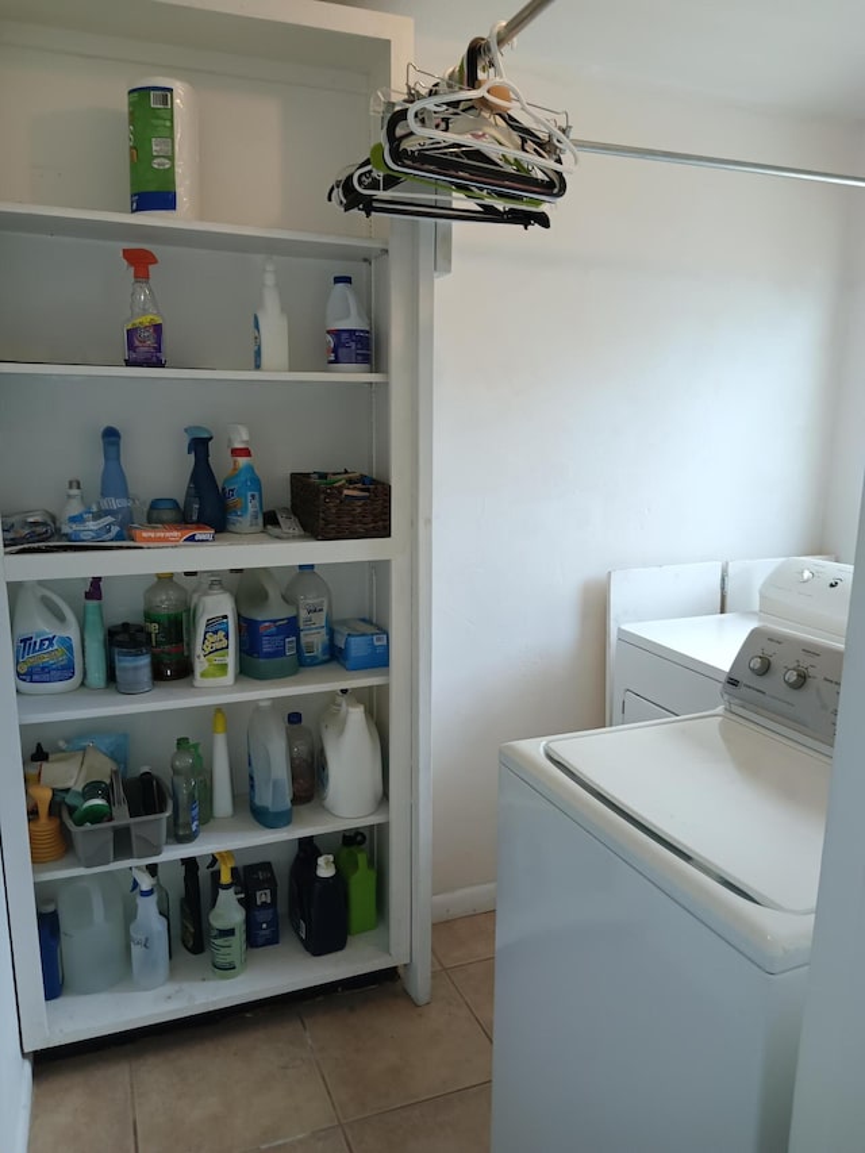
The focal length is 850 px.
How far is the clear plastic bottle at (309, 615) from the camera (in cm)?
210.9
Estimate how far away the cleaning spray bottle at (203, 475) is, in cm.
196.6
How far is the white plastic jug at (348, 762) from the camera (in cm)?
210.9
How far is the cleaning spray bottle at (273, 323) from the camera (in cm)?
191.0
